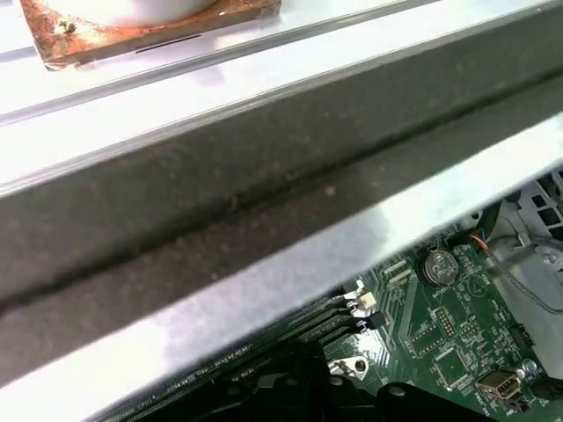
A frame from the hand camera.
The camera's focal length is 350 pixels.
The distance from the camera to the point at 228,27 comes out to 23.6 centimeters.
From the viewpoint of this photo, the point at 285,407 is 8.1 centimeters away.
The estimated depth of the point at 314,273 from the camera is 3.1 centimeters.
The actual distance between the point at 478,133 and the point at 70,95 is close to 23.1 centimeters.
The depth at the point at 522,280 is 22.1 centimeters.
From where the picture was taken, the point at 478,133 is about 3.8 centimeters away.
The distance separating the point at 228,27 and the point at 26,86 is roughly 12.9 centimeters.
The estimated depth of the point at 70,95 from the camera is 20.5 centimeters.
